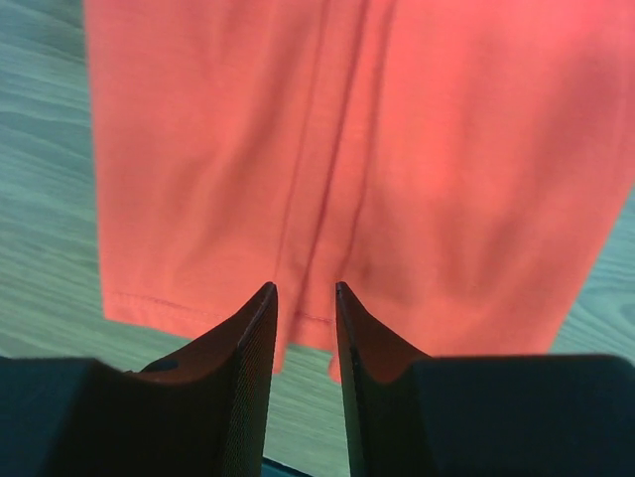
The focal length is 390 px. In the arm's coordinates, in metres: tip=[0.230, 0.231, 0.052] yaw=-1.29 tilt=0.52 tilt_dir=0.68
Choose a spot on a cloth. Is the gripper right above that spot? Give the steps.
Cloth: at (424, 153)
Spot straight below the gripper: (323, 253)
Error right in the image ≈ 0.042 m
Error up in the image ≈ 0.047 m
Image right, in the arm's axes = (cos(yaw), sin(yaw)) = (cos(-1.29), sin(-1.29)) = (0.277, -0.961)
Image up, in the arm's axes = (-sin(yaw), cos(yaw)) = (0.961, 0.277)
Move = error right × image right + error up × image up = 0.042 × (0.277, -0.961) + 0.047 × (0.961, 0.277) = (0.057, -0.027) m
Target = tip + move = (0.230, 0.231) + (0.057, -0.027) = (0.287, 0.204) m
Length of the move = √(0.057² + (-0.027)²) = 0.063 m
Lined up (within 0.02 m)? 0.063 ≥ 0.02, so no
